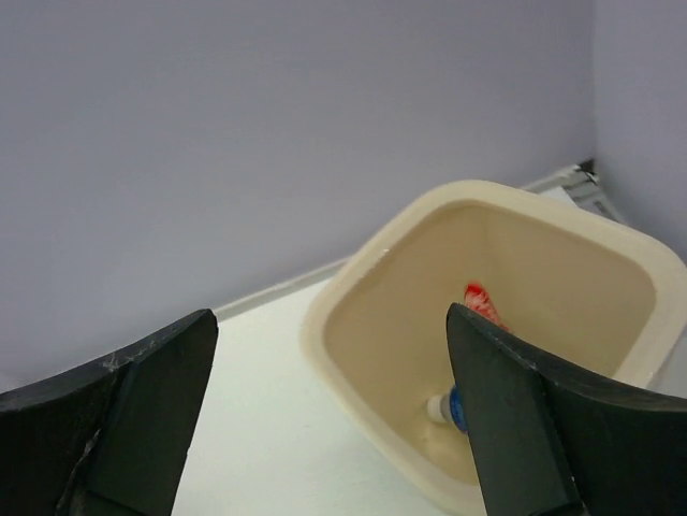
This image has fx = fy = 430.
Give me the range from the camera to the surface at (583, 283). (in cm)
30.8
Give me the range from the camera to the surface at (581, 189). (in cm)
62.4
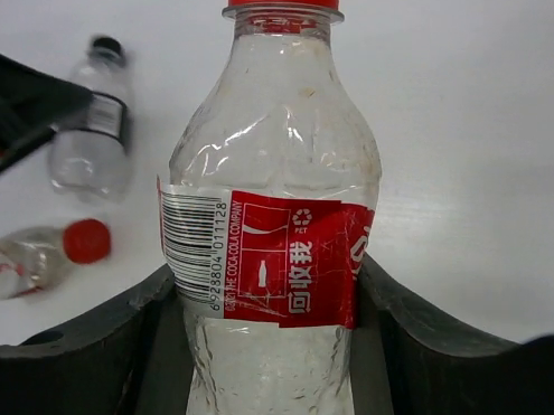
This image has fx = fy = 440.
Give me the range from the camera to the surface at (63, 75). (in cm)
45.1
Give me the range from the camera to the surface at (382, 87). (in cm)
27.9
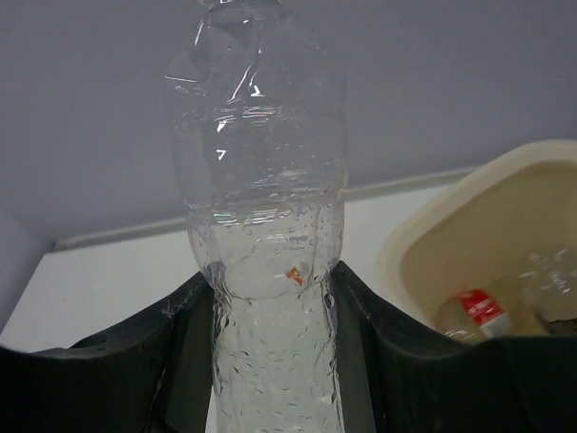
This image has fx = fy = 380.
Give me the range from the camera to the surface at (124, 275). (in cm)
75.0
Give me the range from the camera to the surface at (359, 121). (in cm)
58.6
